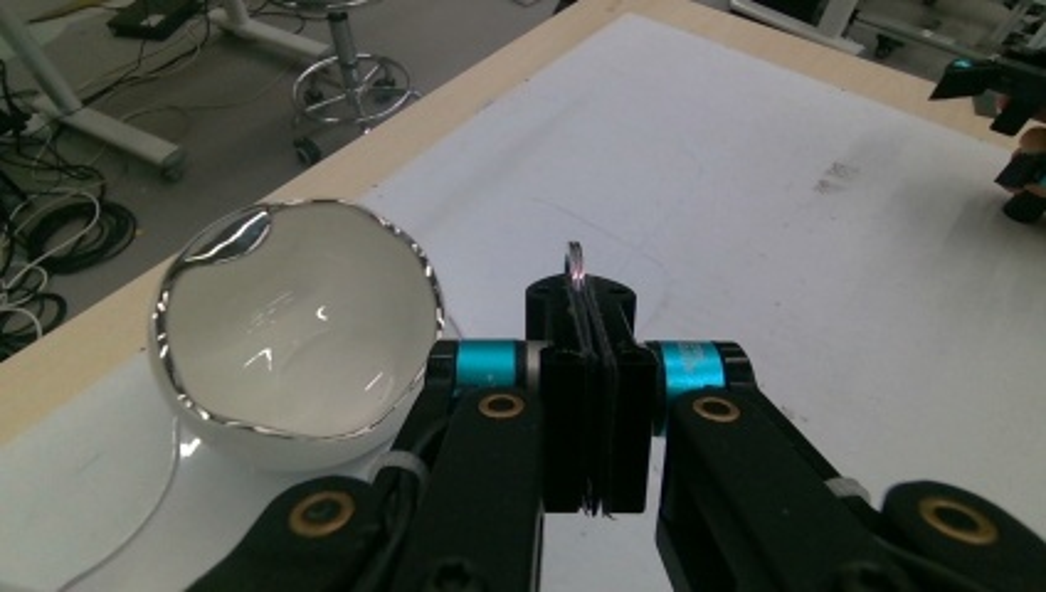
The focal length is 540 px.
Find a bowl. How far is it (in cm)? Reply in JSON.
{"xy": [294, 324], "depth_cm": 30.4}
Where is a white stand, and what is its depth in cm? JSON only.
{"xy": [60, 104], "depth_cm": 144.7}
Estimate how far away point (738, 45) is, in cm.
60.3
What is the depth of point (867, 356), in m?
0.350
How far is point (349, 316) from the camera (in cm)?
31.0
